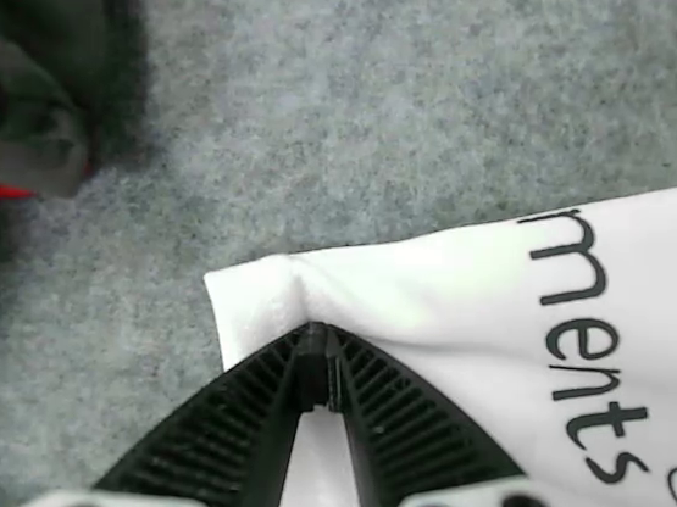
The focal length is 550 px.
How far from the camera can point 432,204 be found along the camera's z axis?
120 mm

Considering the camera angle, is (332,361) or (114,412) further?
(114,412)

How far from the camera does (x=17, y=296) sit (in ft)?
0.431

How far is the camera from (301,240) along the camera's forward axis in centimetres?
12.4

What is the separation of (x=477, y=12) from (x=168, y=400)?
0.360ft

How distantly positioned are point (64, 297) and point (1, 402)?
0.030 meters

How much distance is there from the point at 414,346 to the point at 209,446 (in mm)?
49

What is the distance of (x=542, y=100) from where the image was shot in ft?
0.385

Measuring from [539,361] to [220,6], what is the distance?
103mm

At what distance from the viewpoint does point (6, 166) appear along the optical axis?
3.81 inches

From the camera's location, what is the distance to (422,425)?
0.088m

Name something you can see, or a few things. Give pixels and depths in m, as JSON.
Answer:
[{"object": "white shirt", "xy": [479, 307], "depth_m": 0.114}]

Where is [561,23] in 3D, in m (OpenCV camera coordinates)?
(0.047, -0.048, 0.116)

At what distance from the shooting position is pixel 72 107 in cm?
9.6

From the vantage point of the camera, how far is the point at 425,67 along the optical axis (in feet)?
0.390

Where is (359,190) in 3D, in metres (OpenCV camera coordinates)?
(0.005, -0.014, 0.122)
